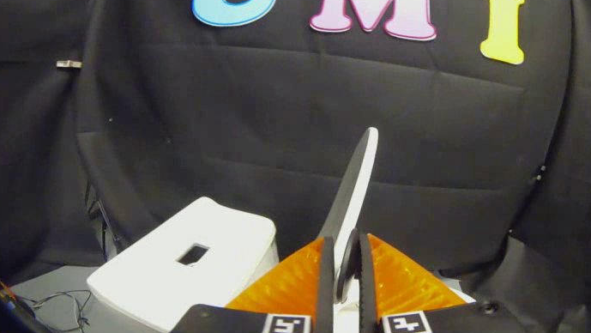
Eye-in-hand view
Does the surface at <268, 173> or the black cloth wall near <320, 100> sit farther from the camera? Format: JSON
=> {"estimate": "surface at <268, 173>"}
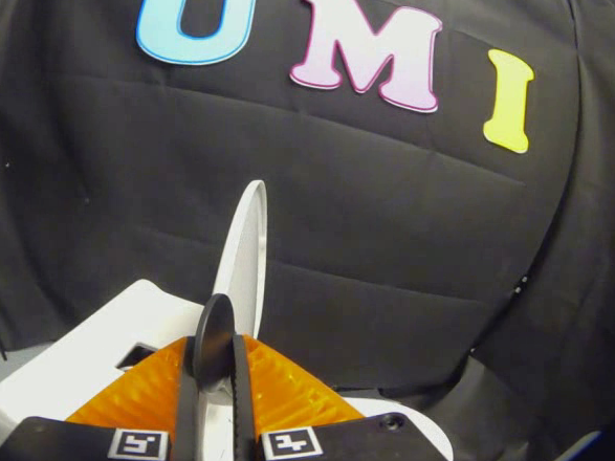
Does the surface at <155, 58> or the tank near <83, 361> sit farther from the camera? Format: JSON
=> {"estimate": "surface at <155, 58>"}
